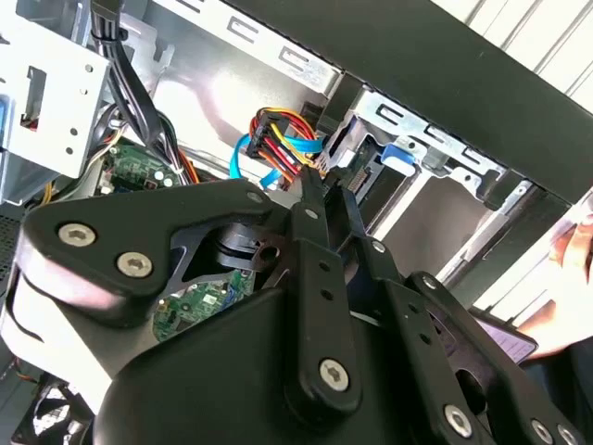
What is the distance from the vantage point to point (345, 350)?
0.230 ft

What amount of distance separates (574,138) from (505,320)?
37.4 centimetres

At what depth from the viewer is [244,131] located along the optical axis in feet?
1.094

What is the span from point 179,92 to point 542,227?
0.932 feet

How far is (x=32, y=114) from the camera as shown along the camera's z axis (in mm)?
162

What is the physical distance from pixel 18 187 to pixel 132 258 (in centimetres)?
17.8

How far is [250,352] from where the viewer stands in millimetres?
69

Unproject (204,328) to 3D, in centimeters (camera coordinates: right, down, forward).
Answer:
(-1.7, 2.0, 6.9)

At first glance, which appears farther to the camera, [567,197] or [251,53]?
[567,197]

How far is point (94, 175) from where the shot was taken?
33.6 centimetres

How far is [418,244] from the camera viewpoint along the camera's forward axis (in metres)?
0.275

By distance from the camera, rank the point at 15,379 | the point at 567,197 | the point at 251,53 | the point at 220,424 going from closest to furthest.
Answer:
the point at 220,424 → the point at 251,53 → the point at 567,197 → the point at 15,379

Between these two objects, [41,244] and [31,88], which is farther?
[31,88]

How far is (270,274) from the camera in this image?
0.112 metres

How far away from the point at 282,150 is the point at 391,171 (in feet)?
0.188

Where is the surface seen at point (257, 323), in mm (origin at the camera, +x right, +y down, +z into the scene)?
(-8, 21, 76)

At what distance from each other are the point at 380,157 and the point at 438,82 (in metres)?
0.048

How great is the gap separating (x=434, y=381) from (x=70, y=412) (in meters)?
0.391

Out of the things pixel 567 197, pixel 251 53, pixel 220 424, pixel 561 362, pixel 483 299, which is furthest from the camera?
pixel 561 362

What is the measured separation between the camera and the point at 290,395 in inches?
2.45

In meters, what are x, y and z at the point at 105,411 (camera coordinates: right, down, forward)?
(-0.027, 0.027, 0.052)

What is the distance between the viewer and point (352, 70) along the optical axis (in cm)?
14.6

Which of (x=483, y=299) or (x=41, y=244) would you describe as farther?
(x=483, y=299)
